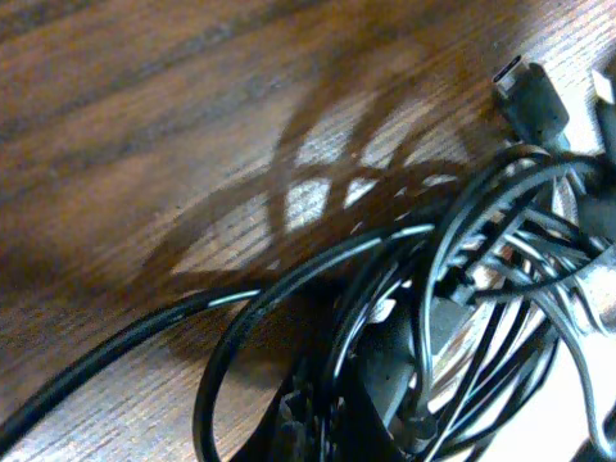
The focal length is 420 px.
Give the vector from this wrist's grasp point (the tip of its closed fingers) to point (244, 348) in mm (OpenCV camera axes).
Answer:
(-18, -10, -8)

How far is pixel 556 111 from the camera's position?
0.342 feet

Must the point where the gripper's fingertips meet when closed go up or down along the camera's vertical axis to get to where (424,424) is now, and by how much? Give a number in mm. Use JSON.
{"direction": "down", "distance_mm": 20}

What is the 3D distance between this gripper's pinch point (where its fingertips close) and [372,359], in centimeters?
1.1

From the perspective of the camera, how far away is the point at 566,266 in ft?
0.350

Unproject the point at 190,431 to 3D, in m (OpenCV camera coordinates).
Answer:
(-0.024, 0.042, 0.088)

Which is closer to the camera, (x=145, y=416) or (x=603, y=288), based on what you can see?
(x=145, y=416)

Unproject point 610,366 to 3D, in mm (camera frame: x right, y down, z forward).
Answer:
(183, 82, 239)

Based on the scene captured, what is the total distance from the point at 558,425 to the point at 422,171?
0.214 meters

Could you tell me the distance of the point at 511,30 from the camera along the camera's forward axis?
0.306 feet

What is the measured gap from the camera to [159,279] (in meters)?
0.073

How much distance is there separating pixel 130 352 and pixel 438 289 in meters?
0.067

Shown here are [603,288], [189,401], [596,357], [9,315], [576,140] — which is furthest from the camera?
[596,357]

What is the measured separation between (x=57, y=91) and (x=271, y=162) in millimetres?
33

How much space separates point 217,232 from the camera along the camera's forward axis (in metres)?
0.075

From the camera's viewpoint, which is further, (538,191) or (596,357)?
(596,357)

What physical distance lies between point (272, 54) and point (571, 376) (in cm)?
22.5

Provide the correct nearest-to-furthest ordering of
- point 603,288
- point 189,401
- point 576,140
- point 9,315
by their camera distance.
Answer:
1. point 9,315
2. point 189,401
3. point 576,140
4. point 603,288

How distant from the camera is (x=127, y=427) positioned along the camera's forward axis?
0.080m

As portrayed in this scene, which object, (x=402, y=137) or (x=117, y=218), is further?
(x=402, y=137)

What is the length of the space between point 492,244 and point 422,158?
27 millimetres

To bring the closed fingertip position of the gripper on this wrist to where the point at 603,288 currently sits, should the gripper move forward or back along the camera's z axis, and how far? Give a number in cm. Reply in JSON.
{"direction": "forward", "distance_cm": 9.0}

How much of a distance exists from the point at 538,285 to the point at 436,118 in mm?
55

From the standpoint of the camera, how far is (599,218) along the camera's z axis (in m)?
0.092

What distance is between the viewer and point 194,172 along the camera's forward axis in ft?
0.226

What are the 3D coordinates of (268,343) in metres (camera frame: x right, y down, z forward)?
(-0.008, 0.024, 0.090)

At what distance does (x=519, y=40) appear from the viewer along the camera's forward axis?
9.6 centimetres
